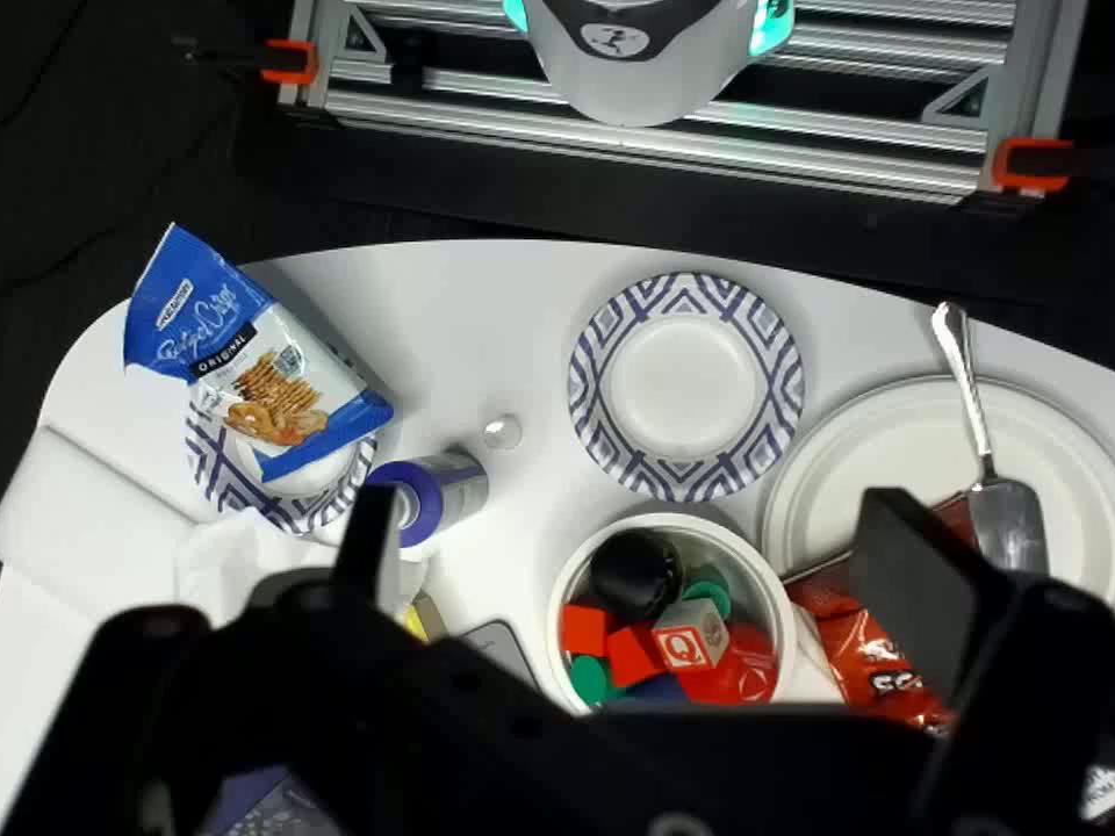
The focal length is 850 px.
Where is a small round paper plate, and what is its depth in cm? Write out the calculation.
Pixel: (683, 367)
Opposite edges: (568, 387), (804, 387)
Apparent size = 804 - 568 = 236 px
Physical size ≈ 15.2 cm
Distance from the camera = focal length · physical size / apparent size = 850 · 15.2 / 236 = 54.7 cm
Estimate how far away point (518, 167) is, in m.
0.619
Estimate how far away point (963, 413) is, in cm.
53.8
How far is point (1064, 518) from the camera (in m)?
0.534
